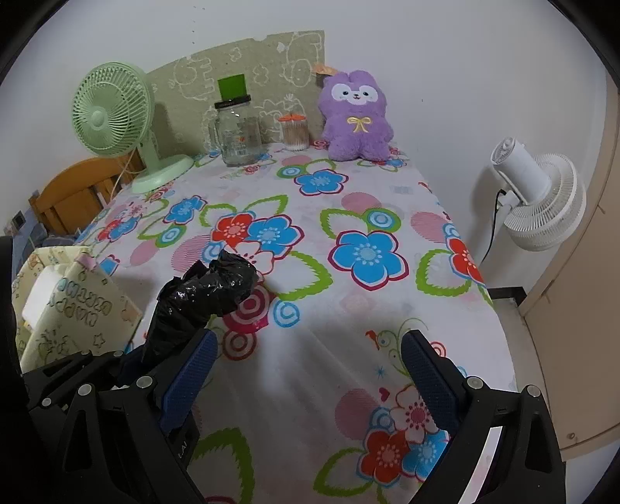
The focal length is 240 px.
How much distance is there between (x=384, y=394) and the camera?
14.5cm

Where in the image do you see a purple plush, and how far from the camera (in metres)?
(355, 116), 0.372 metres

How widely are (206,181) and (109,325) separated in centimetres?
33.7

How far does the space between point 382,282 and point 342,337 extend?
68 millimetres

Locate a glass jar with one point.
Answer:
(236, 132)

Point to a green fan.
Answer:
[116,124]

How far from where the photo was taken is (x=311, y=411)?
0.142 metres

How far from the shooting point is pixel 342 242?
0.843 ft

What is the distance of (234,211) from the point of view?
318 millimetres

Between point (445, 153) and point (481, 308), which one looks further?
point (445, 153)

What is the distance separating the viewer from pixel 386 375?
155 millimetres

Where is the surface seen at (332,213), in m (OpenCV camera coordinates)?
(0.031, -0.066, 0.296)

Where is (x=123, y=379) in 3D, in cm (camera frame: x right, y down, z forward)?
(-10.4, 6.4, 9.3)

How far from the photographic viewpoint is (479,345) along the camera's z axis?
0.517ft

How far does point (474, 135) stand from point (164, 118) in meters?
0.840

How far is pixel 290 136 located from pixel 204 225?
11.28 inches

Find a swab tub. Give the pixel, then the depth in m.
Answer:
[295, 132], 0.444 m

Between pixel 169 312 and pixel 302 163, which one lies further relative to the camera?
pixel 302 163

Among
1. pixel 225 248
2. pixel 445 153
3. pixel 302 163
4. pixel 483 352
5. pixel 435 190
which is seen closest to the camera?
pixel 483 352

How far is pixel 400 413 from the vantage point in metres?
0.134

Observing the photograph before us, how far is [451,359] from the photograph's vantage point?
0.507ft
